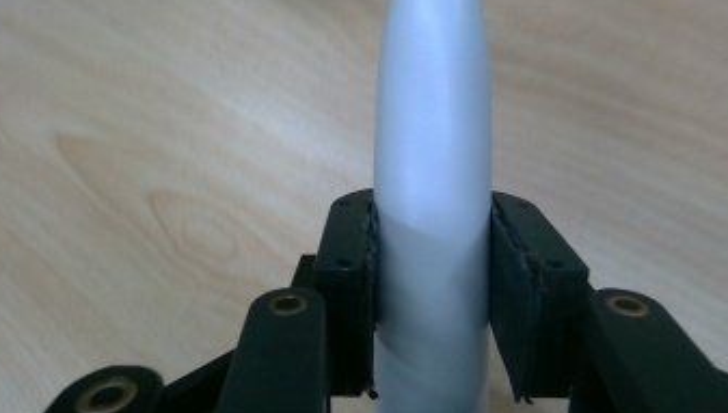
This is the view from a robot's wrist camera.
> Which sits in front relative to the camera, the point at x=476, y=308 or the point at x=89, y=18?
point at x=476, y=308
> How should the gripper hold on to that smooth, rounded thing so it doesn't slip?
Firmly and evenly from both sides
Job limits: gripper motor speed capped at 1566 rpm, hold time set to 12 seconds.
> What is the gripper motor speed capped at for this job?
1566 rpm
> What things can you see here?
Black gripper fingers, a pale tapered object, a wood-grain surface
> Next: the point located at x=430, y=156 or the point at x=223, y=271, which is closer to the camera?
point located at x=430, y=156
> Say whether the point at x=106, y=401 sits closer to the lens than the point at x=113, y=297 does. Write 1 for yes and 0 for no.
1
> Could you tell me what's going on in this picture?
A black two-fingered gripper is holding a smooth, pale, tapered object upright in front of a light wood-grain surface.
